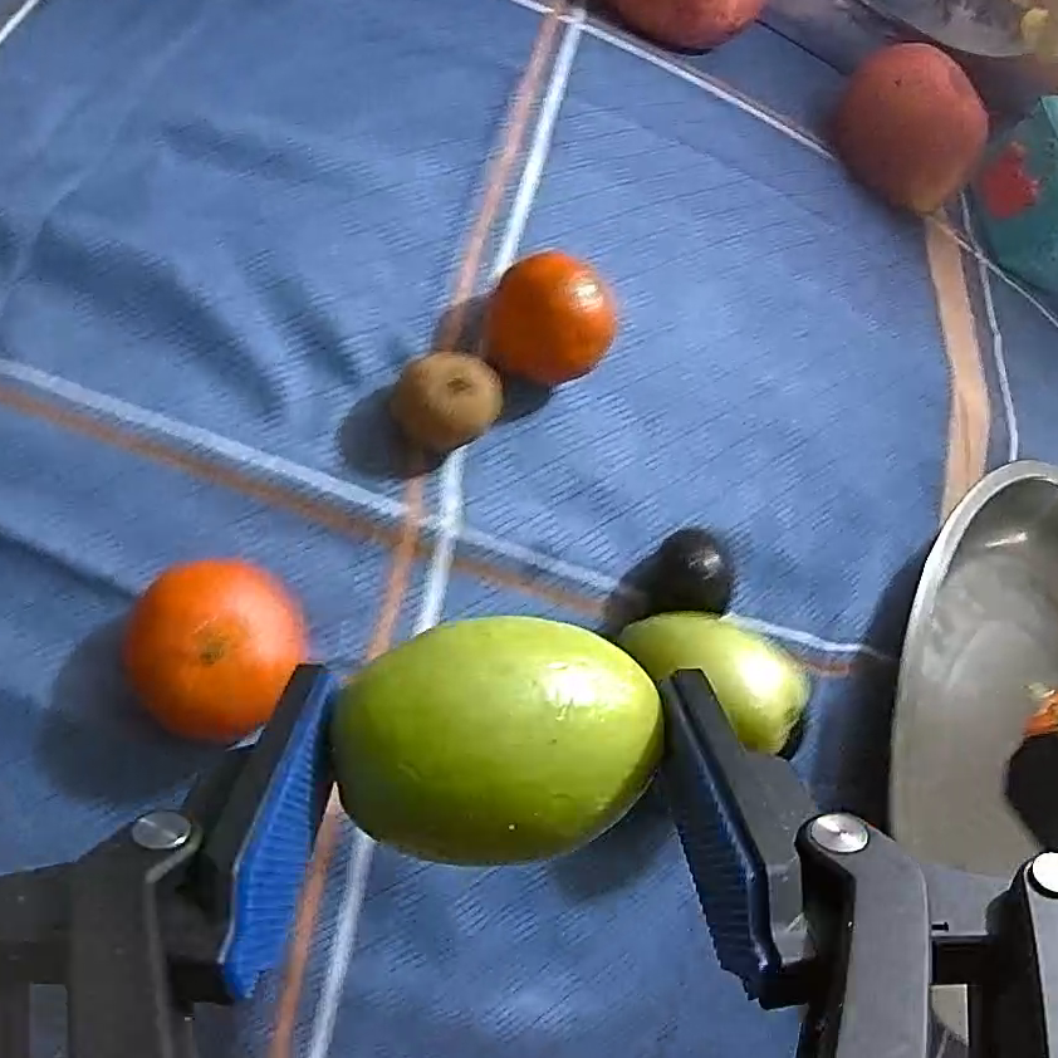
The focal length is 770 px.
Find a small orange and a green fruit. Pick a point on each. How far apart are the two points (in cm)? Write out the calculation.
Small orange: at (214, 641), depth ≈ 14.8 cm
Green fruit: at (493, 738), depth ≈ 9.6 cm
Difference in the image plane ≈ 5.6 cm
Depth difference = 14.8 − 9.6 = 5.2 cm
Distance = √(difference in the image plane² + depth difference²) = √(5.6² + 5.2²) = 7.6 cm
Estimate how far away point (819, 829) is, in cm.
7.3
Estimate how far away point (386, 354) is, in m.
0.210
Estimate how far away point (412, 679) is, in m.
0.102
